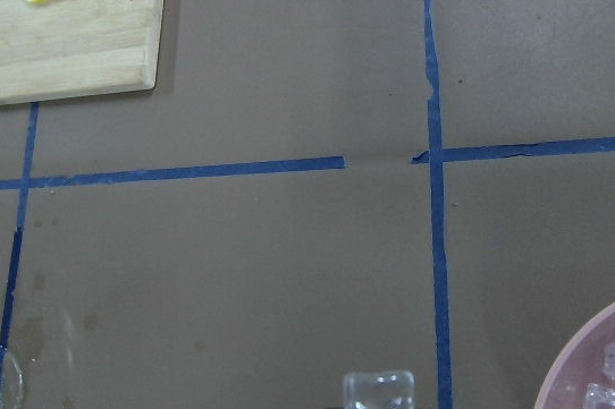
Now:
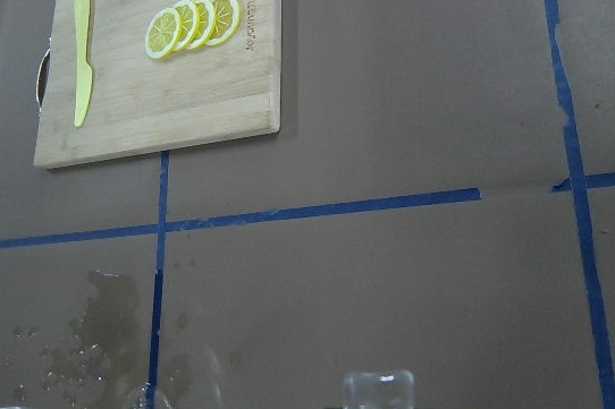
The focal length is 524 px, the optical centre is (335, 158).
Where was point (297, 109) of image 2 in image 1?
[175, 66]
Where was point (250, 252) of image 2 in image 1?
[114, 212]
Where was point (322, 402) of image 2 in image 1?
[174, 367]
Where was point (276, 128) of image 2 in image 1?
[149, 84]
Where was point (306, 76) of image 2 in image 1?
[187, 32]
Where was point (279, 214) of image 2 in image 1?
[147, 174]
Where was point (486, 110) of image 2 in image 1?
[358, 79]
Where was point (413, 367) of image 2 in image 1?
[264, 333]
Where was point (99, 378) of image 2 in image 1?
out of view
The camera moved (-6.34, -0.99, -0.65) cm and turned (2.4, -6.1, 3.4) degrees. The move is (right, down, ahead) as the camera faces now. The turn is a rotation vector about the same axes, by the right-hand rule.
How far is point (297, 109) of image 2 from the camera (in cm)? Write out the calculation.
In image 1: (175, 66)
Lens distortion: small
Corrected for the turn = (175, 66) rotated by (-2.4, 6.1, -3.4) degrees = (231, 98)
Disparity in x = 231 − 297 = -66 px
Pixels from centre = 231 − 335 = -104 px
Depth = (focal length × move right − pixels from centre × move ahead) ÷ disparity = (524 × (-6.34) − (-104) × (-0.65)) ÷ (-66) = (-3322.16 − 67.6) ÷ (-66) = -3389.76 ÷ (-66) = 51.4 cm
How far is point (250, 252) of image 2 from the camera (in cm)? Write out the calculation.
In image 1: (114, 212)
Lens distortion: small
Corrected for the turn = (114, 212) rotated by (-2.4, 6.1, -3.4) degrees = (180, 243)
Disparity in x = 180 − 250 = -70 px
Pixels from centre = 180 − 335 = -155 px
Depth = (focal length × move right − pixels from centre × move ahead) ÷ disparity = (524 × (-6.34) − (-155) × (-0.65)) ÷ (-70) = (-3322.16 − 100.75) ÷ (-70) = -3422.91 ÷ (-70) = 48.9 cm
